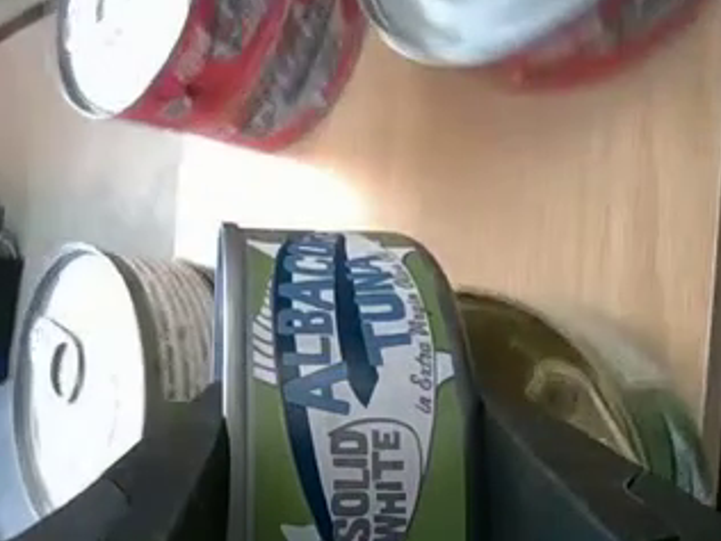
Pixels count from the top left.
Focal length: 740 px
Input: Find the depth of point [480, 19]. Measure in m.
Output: approx. 0.161 metres
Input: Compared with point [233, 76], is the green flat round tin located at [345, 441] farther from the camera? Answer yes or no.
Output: no
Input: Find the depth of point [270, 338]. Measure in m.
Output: approx. 0.095 metres
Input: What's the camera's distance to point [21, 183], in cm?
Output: approx. 258.2 centimetres
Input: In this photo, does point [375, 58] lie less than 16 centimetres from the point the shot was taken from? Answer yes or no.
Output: no
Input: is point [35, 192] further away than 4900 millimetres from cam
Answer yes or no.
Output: no
